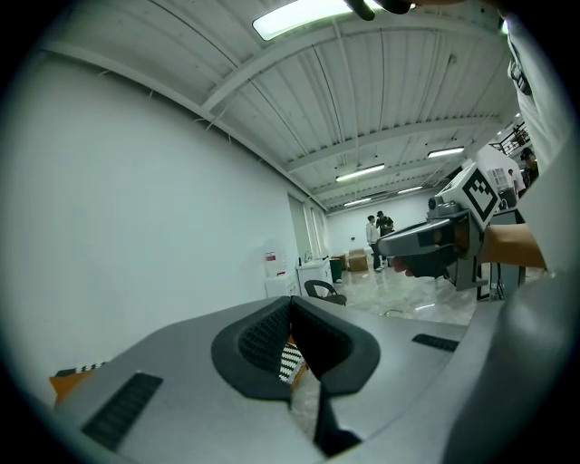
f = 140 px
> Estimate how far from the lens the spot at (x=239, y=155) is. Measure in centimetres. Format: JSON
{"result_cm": 198.5}
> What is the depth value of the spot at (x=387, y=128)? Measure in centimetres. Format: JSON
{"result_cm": 209.8}
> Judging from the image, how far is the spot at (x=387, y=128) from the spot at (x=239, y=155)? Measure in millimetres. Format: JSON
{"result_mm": 2970}
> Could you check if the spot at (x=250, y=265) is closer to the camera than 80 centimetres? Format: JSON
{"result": false}
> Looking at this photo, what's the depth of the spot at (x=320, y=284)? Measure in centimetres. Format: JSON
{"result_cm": 216.2}
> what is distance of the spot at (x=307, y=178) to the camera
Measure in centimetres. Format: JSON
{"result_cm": 403.4}
